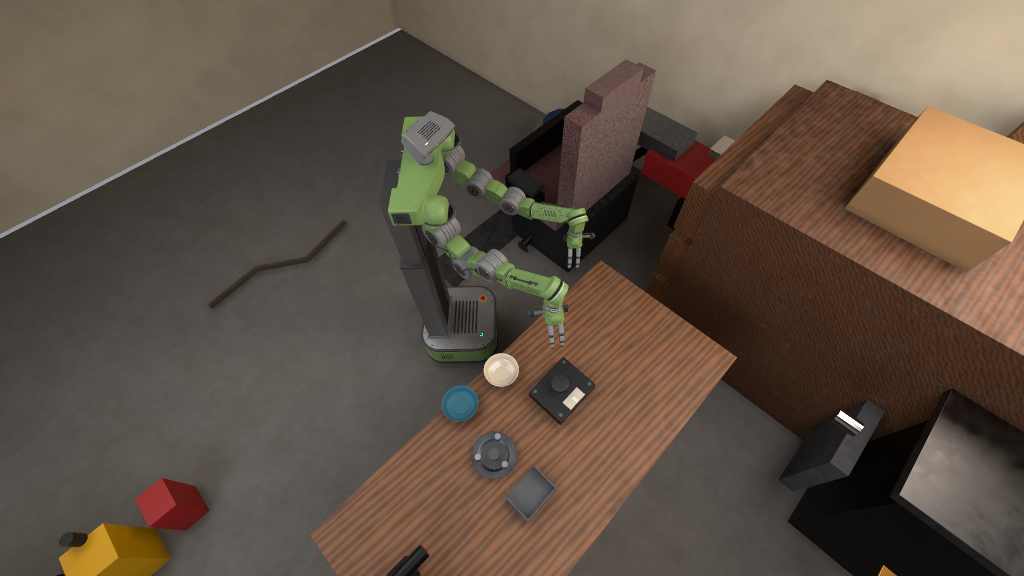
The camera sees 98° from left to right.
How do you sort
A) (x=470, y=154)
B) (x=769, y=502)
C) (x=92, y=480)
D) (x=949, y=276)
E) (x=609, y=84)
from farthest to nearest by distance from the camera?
(x=470, y=154) → (x=92, y=480) → (x=769, y=502) → (x=609, y=84) → (x=949, y=276)

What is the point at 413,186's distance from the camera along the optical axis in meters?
1.64

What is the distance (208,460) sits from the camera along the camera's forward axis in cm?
262.8

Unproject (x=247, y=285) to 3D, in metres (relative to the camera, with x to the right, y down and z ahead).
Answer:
(-1.922, -0.018, 3.268)

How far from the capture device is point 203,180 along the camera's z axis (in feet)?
12.64

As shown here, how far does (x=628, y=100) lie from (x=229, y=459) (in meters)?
3.00

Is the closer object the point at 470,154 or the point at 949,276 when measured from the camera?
the point at 949,276

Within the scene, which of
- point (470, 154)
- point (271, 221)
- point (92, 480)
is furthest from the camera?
point (470, 154)

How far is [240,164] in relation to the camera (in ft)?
12.94

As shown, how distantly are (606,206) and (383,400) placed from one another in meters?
1.90

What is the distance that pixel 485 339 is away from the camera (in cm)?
271.0

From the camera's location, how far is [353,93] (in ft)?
14.54

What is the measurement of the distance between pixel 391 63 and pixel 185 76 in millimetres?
1829

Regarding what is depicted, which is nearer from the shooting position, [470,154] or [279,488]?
[279,488]

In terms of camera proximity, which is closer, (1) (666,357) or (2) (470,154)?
(1) (666,357)

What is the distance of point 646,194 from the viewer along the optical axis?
3620 millimetres

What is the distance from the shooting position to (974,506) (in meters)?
1.51

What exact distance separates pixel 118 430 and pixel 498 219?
2.79 m

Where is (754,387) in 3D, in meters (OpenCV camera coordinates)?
(1.403, 0.576, 2.601)

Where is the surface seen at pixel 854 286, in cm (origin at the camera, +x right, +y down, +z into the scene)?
(132.9, -0.6, 174.4)

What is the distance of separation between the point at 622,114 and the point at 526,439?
1694mm

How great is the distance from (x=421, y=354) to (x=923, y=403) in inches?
99.78

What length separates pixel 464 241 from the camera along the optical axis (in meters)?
1.76
